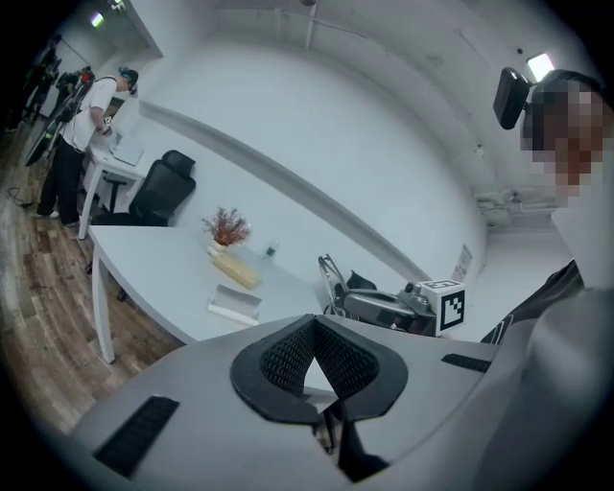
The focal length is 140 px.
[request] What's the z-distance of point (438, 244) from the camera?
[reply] 134.2 centimeters
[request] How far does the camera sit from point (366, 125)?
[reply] 110.1 centimeters
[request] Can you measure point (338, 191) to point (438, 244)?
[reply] 134.0 centimeters
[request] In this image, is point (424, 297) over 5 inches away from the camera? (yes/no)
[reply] yes
